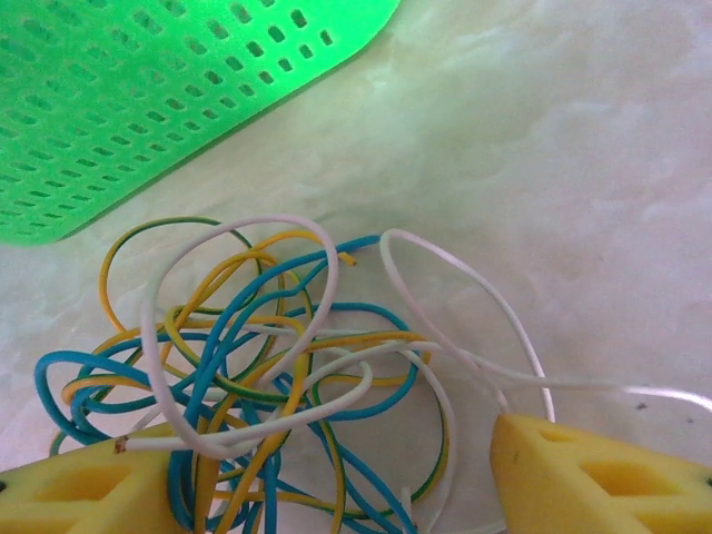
**Distance of the table at (x=579, y=146) from the lens, in millimeters?**
109 millimeters.

**Along the viewing direction, how far away is the green basket at (x=135, y=100), in millimeters?**
121 millimeters.

**At what distance from the camera does the spot at pixel (x=188, y=467) appear, in millimeters?**
77 millimeters.

**Calculate the distance from the green basket at (x=135, y=100) to the table at (x=579, y=146). Give it in millimeters.**
119 millimeters.

**Depth estimate for the spot at pixel (x=280, y=230), please. Give it in millimeters.**
137 millimeters.

**Verify: the spot at pixel (x=437, y=132) has smaller depth from the camera than the spot at pixel (x=142, y=437).**
No.

